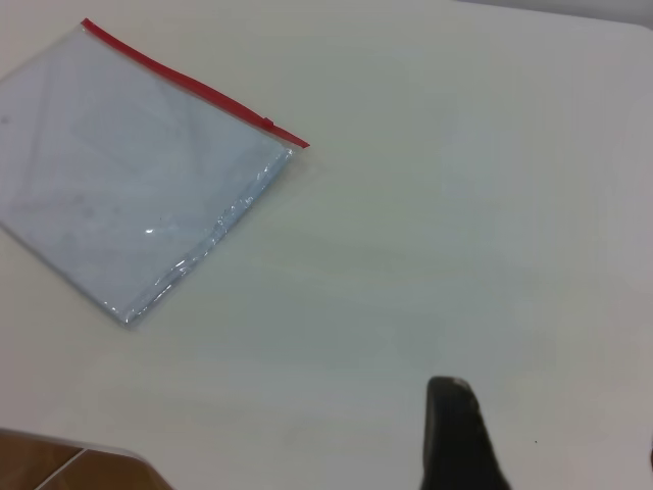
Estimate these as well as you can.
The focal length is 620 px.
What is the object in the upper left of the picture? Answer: A clear plastic zip bag
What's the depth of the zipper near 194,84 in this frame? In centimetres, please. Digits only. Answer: 64.8
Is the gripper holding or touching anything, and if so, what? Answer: The gripper does not appear to be holding anything.
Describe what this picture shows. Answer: A clear plastic bag with a red zipper lies on a pale, plain surface, with a dark gripper finger at the bottom edge and part of a brown object in the lower left corner.
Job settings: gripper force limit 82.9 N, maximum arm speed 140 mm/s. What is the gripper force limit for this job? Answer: The gripper force limit is 82.9 N.
